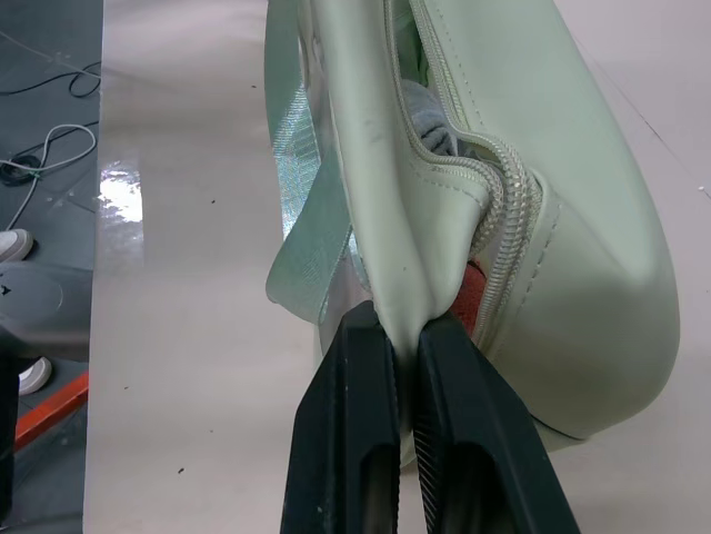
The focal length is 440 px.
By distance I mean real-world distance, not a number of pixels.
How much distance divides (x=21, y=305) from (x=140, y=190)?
0.195 m

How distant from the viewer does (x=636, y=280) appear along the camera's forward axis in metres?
0.092

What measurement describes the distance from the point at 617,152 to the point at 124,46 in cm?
39.5

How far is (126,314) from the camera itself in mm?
241

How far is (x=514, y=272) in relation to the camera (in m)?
0.090

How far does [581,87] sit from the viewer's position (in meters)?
0.115

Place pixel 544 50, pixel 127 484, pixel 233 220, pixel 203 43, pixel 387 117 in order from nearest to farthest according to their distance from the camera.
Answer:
1. pixel 387 117
2. pixel 544 50
3. pixel 127 484
4. pixel 233 220
5. pixel 203 43

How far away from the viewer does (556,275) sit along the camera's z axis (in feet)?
0.298

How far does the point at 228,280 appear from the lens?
0.250 meters

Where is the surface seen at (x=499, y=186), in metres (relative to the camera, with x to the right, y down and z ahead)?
(0.030, -0.016, 0.088)

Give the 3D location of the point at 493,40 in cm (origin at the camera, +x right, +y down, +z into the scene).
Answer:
(3.9, -6.1, 11.6)

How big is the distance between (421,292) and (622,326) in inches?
2.08

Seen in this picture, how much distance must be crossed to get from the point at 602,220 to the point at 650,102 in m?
0.298

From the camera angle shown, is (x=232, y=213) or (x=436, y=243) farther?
(x=232, y=213)

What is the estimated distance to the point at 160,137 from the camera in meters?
0.309

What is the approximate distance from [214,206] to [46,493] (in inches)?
34.63

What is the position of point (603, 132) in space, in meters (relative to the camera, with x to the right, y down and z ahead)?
(0.064, -0.034, 0.110)

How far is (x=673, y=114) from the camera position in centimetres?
31.3

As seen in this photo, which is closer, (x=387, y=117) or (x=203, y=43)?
(x=387, y=117)

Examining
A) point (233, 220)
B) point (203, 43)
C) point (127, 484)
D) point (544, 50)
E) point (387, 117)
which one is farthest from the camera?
point (203, 43)

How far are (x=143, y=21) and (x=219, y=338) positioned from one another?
31.5 cm

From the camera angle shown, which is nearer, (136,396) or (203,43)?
(136,396)

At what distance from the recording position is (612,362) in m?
0.102
